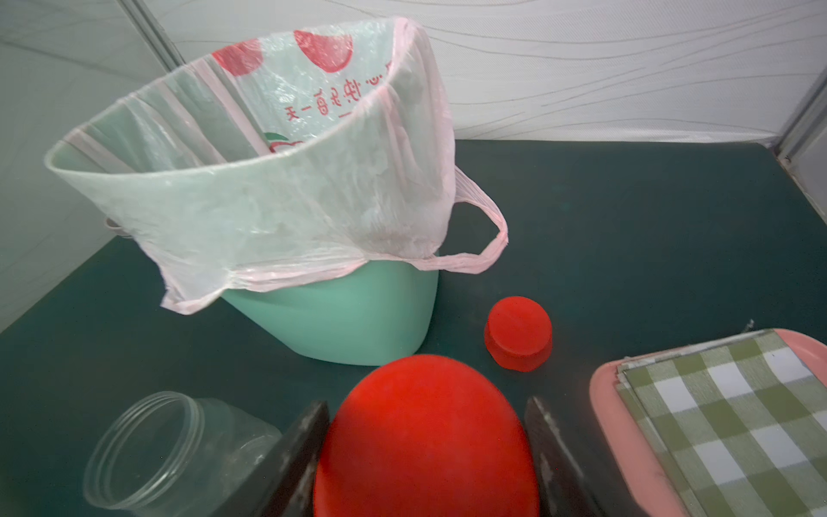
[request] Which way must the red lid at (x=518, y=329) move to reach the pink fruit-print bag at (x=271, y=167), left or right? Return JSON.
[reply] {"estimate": "left"}
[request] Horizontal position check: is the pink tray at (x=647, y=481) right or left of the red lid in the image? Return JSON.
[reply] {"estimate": "right"}
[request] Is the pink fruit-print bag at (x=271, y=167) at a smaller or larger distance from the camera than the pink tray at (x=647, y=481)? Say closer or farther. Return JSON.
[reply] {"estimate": "closer"}
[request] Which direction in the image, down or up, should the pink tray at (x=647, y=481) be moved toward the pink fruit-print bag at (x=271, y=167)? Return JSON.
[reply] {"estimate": "up"}
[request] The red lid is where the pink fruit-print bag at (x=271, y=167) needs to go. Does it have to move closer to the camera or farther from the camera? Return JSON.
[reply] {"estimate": "farther"}
